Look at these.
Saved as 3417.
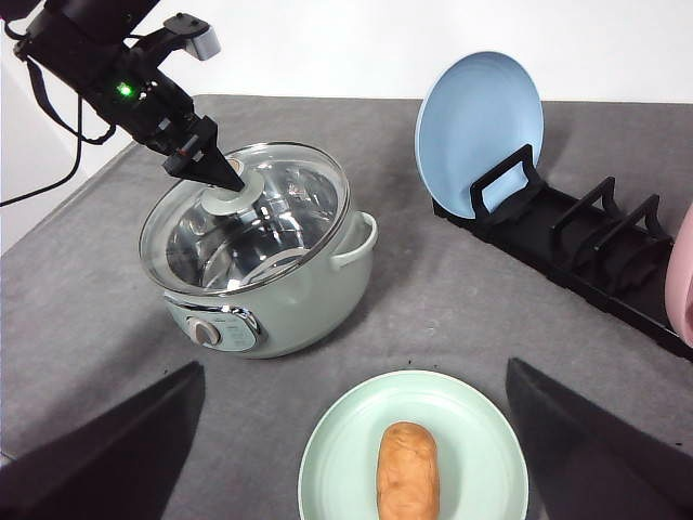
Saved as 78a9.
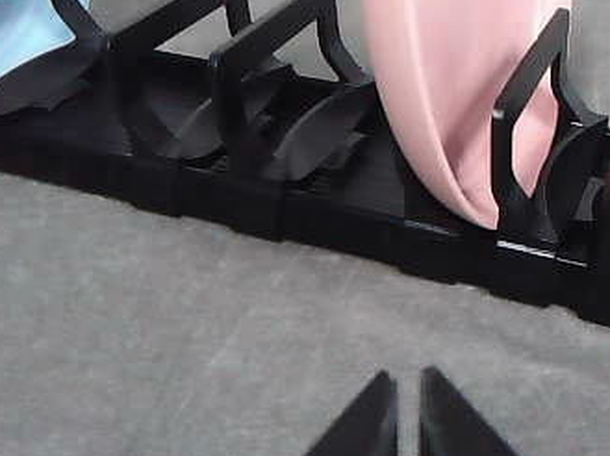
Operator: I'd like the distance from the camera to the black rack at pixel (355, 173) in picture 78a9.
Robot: Roughly 38.2 cm from the viewpoint.
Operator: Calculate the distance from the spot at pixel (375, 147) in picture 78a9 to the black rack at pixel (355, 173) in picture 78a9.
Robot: Around 2.5 cm.
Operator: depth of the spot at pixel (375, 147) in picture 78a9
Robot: It's 40.0 cm away.
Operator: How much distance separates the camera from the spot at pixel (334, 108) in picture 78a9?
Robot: The depth is 40.2 cm.
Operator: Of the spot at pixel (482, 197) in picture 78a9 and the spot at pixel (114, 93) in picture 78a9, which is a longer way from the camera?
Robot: the spot at pixel (114, 93) in picture 78a9
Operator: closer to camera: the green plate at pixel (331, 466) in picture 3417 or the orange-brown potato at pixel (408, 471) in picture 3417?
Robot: The orange-brown potato is nearer the lens.
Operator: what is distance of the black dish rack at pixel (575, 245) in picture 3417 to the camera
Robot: The depth is 56.9 cm.
